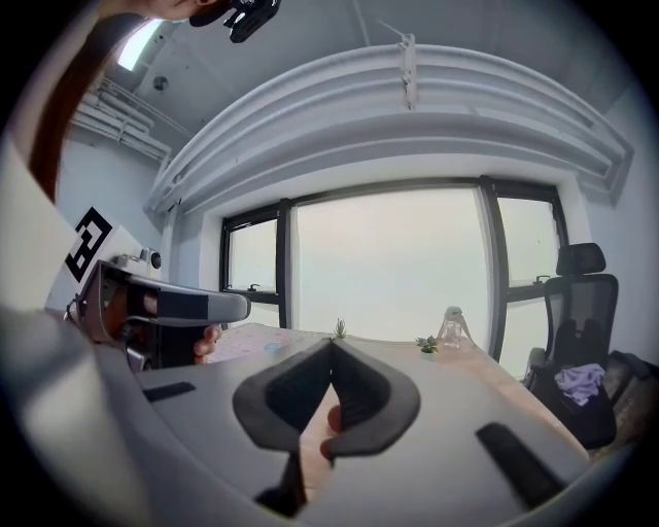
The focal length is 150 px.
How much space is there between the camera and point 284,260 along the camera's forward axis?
1.29 metres

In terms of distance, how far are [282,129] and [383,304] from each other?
4.489 feet

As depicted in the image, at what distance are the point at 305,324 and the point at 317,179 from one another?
46.85 inches

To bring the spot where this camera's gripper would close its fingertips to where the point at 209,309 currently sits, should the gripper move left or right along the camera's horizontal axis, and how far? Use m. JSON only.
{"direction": "left", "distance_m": 0.089}

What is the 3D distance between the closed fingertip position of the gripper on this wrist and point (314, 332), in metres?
0.87

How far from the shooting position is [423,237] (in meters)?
1.02

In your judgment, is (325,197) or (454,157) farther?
(325,197)

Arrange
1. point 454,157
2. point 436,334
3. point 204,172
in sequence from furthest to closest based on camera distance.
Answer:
point 204,172 → point 436,334 → point 454,157

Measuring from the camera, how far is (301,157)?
1.01 m

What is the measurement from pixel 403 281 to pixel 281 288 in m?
0.97

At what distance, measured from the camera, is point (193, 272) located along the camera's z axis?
1414 mm

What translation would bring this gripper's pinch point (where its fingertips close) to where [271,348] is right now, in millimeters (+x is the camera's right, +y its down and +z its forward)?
(-261, 322, 505)

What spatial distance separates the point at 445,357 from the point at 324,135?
142.4 cm

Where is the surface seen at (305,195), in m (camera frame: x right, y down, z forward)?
(-0.237, -0.609, 1.300)

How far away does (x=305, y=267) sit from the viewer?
133.3 cm

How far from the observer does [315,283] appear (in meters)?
1.29

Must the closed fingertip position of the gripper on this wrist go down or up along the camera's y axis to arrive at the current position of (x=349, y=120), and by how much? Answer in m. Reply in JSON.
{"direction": "up", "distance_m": 0.937}

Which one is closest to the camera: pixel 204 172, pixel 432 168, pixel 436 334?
pixel 432 168

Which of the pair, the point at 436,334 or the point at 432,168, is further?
the point at 436,334

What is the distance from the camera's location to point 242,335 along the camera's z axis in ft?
2.64

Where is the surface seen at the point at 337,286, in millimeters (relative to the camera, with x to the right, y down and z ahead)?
(41, 182, 1218)

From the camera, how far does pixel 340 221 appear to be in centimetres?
125.3

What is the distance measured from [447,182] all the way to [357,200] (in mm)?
717

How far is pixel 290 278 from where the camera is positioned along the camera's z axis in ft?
4.41

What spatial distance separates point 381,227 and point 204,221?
72.70 inches

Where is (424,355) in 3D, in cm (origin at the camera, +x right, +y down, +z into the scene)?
(35.2, 35.0, 48.8)

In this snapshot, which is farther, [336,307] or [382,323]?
[336,307]
